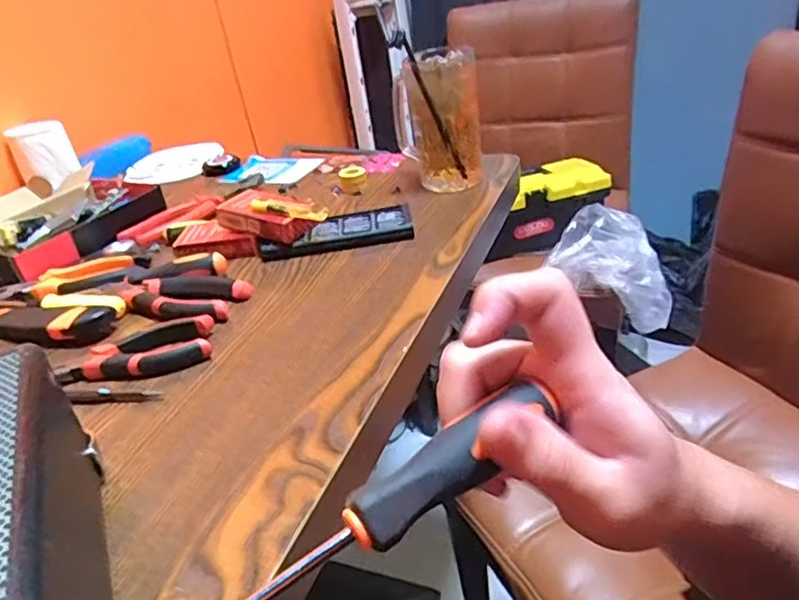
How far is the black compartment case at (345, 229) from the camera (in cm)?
62.9
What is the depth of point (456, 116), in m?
0.657
